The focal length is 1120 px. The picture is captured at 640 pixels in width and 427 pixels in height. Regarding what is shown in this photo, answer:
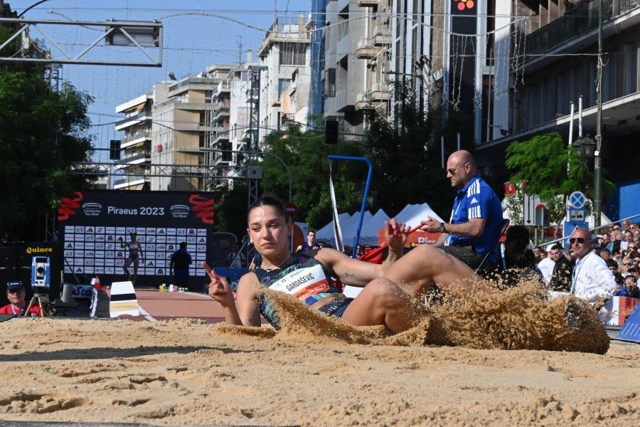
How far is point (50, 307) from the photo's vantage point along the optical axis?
15.2 meters

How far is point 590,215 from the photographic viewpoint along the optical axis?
29078 mm

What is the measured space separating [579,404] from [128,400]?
1.70m

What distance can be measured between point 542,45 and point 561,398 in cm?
3851

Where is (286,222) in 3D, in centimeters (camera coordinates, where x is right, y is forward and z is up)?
(-21, 709, -6)

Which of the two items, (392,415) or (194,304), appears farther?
(194,304)

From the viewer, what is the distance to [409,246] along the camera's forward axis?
82.8 ft

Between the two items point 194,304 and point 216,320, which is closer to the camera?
point 216,320

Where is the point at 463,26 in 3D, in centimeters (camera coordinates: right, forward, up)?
(612, 4797, 797)

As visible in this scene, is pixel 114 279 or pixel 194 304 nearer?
pixel 194 304

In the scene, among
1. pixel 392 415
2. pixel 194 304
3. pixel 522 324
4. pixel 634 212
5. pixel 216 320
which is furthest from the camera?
pixel 634 212

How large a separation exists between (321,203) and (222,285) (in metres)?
54.0

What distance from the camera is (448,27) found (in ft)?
151

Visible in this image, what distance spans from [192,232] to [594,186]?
13.3m

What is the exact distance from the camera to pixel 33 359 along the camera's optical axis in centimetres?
595

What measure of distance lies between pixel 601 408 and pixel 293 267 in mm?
3138

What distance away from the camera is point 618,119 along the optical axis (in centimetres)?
3609

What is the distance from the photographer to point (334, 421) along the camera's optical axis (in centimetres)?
376

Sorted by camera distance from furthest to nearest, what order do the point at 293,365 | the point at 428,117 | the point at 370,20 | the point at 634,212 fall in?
1. the point at 370,20
2. the point at 428,117
3. the point at 634,212
4. the point at 293,365

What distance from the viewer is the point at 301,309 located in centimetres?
675

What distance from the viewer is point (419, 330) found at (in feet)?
22.0

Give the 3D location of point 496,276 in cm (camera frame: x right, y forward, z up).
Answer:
(124, 790, -44)

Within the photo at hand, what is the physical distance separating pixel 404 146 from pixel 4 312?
34.6m
